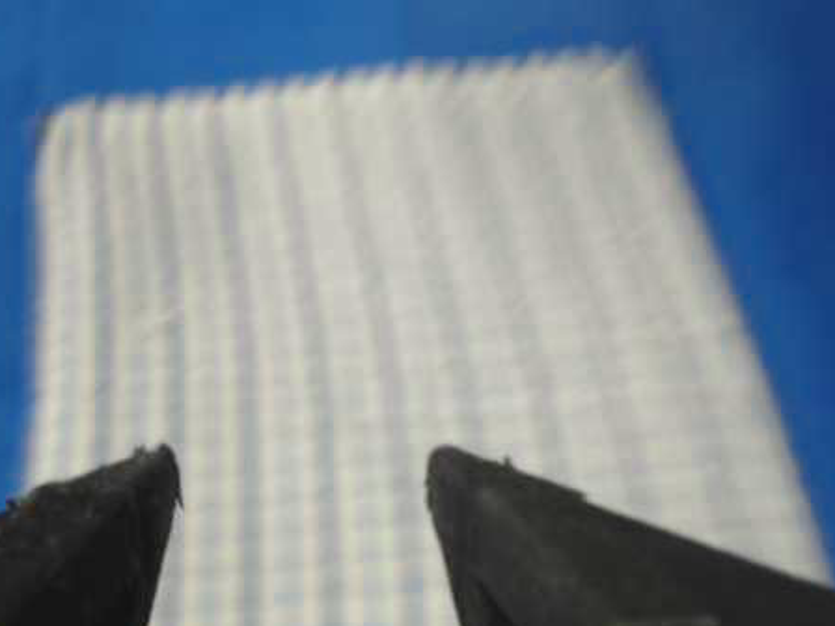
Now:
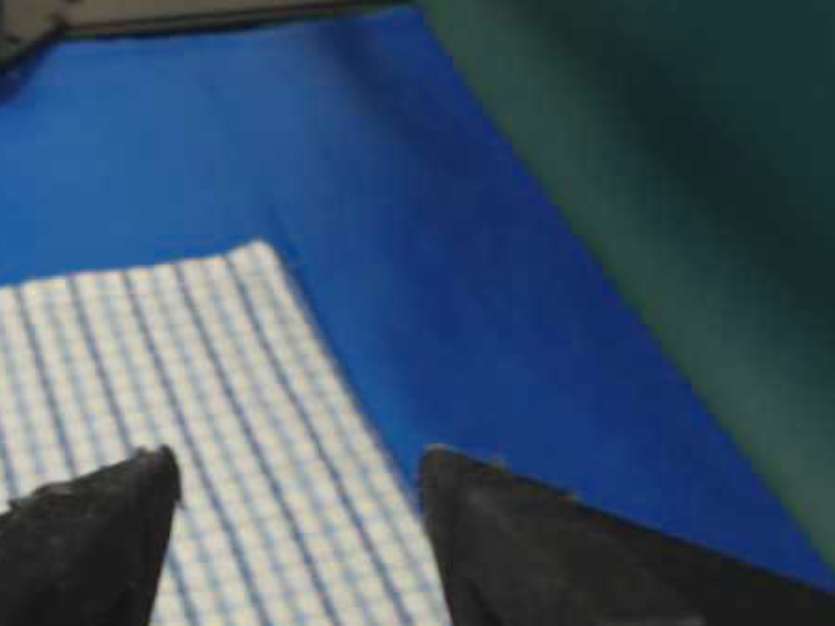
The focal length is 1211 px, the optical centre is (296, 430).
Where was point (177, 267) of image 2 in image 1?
[513, 73]
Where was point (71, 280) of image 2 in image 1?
[397, 78]
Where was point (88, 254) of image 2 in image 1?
[419, 53]
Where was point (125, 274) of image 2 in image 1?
[456, 77]
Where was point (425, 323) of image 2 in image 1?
[812, 160]
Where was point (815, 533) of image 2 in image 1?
out of view
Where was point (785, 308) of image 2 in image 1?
out of view
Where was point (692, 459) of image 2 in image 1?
out of view
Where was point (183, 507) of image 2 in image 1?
[495, 358]
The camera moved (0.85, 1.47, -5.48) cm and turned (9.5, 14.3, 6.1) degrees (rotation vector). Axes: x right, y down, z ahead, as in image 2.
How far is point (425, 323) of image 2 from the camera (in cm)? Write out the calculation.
In image 1: (812, 160)
Lens distortion: small
Corrected for the turn = (812, 160) rotated by (-9.5, -14.3, -6.1) degrees = (457, 344)
Shift in x = 457 - 425 = 32 px
Pixels from centre = 457 - 296 = 161 px
Depth = (focal length * move right - pixels from centre * move ahead) / shift = (1211 * 0.85 - 161 * (-5.48)) / 32 = (1029.35 - (-882.28)) / 32 = 1911.63 / 32 = 59.7 cm
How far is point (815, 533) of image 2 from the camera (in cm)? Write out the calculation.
In image 1: out of view, so can't triangulate
Depth ≈ 52.4 cm
